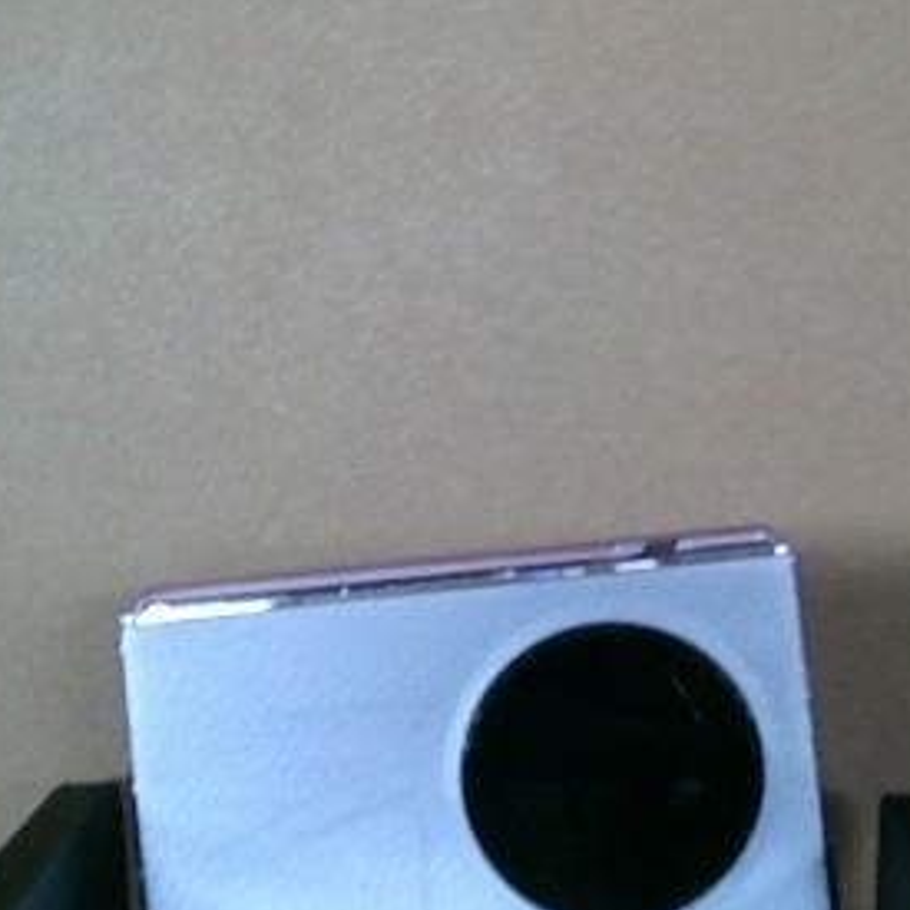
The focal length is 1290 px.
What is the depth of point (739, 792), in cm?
13.3
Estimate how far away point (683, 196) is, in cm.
15.7
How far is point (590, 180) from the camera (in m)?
0.16
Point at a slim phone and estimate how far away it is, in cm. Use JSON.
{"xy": [491, 868], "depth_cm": 13.2}
